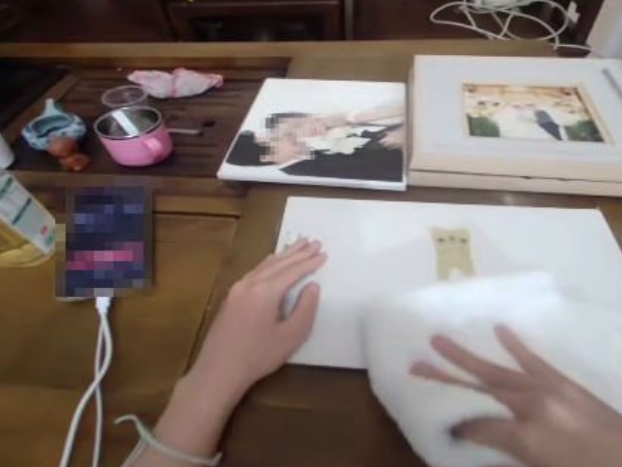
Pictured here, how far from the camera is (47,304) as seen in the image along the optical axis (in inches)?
17.65

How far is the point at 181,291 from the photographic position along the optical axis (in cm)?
45.7

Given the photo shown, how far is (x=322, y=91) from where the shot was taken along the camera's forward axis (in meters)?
0.636

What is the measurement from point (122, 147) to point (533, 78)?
557 millimetres

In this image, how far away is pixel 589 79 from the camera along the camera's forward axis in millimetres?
584

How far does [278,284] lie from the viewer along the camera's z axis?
1.301ft

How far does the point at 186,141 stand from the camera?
2.255ft

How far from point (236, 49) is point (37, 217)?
0.585 metres

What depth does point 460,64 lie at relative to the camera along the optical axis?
615 mm

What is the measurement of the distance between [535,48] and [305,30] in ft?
3.326

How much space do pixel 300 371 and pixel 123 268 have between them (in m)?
0.181

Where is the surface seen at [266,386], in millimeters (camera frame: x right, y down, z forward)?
(-34, 143, 392)

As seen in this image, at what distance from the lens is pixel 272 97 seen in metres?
0.621

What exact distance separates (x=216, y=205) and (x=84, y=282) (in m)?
0.165

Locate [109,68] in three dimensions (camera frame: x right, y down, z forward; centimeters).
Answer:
(-39.3, -41.9, 84.8)

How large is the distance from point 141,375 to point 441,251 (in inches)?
11.05

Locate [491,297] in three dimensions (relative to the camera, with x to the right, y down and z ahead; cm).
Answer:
(13.8, 6.2, 39.5)

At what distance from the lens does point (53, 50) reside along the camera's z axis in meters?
0.863
